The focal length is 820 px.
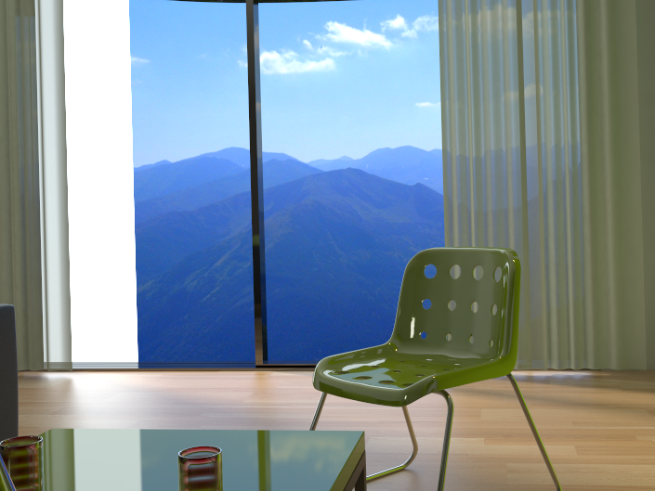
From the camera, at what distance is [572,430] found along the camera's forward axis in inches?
126

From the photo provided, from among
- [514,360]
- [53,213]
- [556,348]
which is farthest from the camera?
[53,213]

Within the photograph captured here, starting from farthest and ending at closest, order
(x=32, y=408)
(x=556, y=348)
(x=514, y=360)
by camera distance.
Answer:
(x=556, y=348)
(x=32, y=408)
(x=514, y=360)

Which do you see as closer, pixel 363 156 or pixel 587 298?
pixel 587 298

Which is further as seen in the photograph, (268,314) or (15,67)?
(268,314)

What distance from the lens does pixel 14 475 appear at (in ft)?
5.14

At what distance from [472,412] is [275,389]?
1.09 meters

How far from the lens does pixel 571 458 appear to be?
9.38ft

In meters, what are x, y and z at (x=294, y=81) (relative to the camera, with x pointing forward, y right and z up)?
(10.82, -0.44, 2.17)

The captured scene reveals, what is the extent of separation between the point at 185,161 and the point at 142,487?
9.30m

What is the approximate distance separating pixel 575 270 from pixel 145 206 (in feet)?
24.0

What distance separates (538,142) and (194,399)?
84.9 inches

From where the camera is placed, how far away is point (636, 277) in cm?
416

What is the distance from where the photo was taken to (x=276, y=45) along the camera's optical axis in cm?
1081

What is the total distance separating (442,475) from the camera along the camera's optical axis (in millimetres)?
2090

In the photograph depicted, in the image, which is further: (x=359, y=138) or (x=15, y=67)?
(x=359, y=138)

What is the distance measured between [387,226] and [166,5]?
13.2 ft

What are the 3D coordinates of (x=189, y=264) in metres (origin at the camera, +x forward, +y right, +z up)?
(10.78, -1.78, -0.25)

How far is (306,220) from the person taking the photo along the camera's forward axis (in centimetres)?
1088

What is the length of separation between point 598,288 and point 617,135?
0.80 m

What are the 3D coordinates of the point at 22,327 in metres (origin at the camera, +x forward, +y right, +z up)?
(4.87, -1.74, -0.46)

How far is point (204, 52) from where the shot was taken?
10736 mm

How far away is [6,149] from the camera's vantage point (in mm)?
4848
